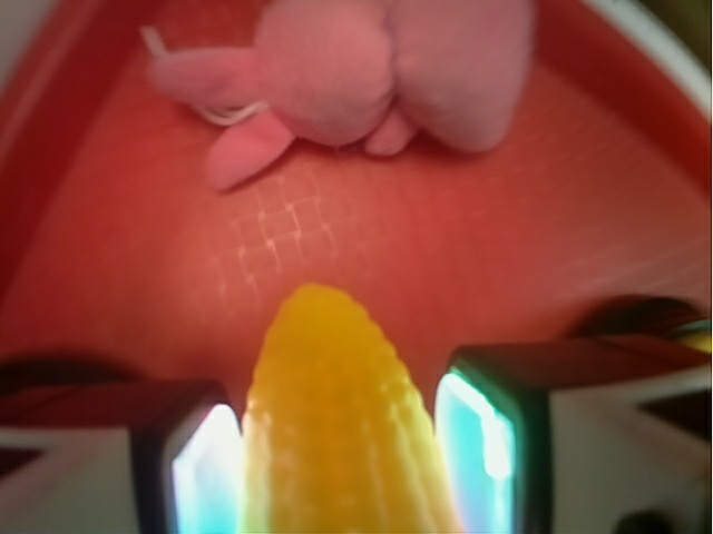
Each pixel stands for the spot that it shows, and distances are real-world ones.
Euclidean point (705, 335)–point (159, 313): 15 centimetres
the pink plush toy at (368, 72) depth estimate: 7 centimetres
point (541, 104) camera range: 11 centimetres
closer one (point (476, 326), point (204, 73)): point (204, 73)
est. distance the pink plush toy at (368, 72) to point (541, 104): 7 centimetres
point (130, 213) → point (476, 326) length: 10 centimetres
point (130, 213)/point (368, 89) closer to camera: point (368, 89)
point (368, 89) / point (204, 73) distance: 4 centimetres
